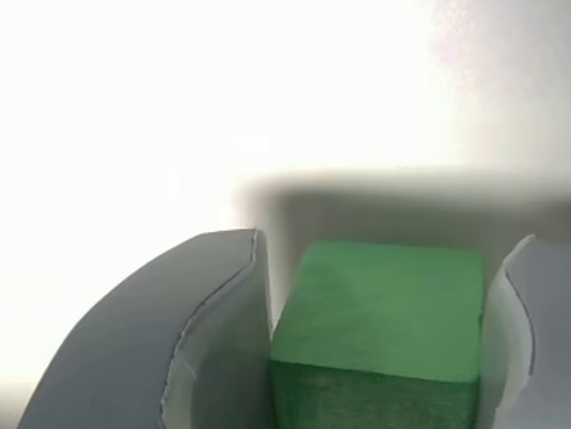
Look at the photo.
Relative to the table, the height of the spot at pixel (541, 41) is 0.0 in.
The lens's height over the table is 5.2 in.
